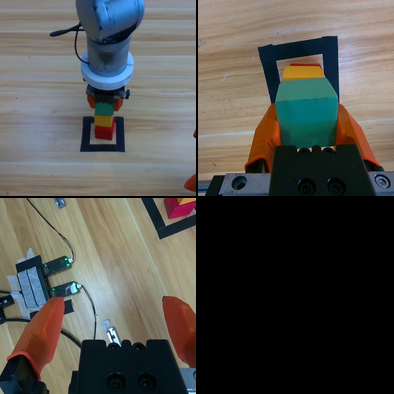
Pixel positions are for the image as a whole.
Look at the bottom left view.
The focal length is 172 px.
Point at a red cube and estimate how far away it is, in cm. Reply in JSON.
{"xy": [177, 204], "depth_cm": 28.2}
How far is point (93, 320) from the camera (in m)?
0.328
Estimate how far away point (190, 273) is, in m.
0.316
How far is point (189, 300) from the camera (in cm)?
31.4
